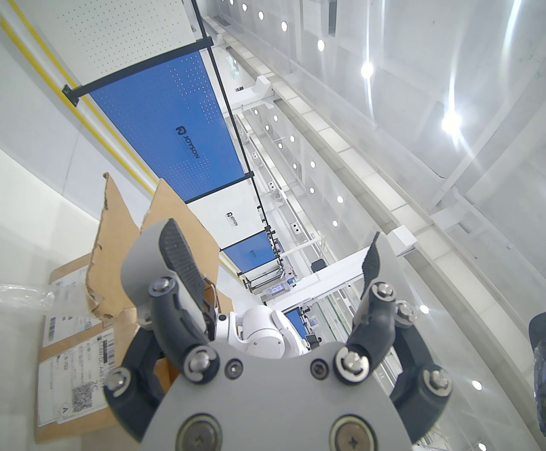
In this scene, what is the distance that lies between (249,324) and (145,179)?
242.5 centimetres

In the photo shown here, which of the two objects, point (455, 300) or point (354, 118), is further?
point (354, 118)

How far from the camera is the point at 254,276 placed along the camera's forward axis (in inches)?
219.86

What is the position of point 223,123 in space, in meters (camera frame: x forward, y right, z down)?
(2.098, -0.573, -1.070)

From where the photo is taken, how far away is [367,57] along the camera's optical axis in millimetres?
6524

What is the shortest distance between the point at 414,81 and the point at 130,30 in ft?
23.49

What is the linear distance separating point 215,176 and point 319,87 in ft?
29.34

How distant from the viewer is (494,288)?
5.76 metres

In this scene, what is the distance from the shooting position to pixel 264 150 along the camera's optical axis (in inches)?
417.38

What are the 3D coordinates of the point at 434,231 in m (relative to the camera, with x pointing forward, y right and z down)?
(7.058, 5.537, 0.217)

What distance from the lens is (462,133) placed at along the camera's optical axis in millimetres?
5146

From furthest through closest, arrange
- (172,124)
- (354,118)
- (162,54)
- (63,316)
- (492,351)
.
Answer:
(354,118)
(492,351)
(172,124)
(162,54)
(63,316)

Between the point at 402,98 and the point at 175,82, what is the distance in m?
7.23

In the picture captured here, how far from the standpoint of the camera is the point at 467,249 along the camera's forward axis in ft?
21.64

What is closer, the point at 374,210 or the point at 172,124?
the point at 172,124

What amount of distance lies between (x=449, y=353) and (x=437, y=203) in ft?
16.60

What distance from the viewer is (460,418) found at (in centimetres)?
611.9

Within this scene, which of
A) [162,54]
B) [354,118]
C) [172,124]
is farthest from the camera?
[354,118]

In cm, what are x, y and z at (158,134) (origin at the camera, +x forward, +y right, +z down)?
(196.5, -118.3, -90.5)

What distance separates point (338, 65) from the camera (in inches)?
308.24

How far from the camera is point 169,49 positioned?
151.2cm

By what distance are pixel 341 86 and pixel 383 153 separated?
130.80 inches

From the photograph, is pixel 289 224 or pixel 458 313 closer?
pixel 458 313
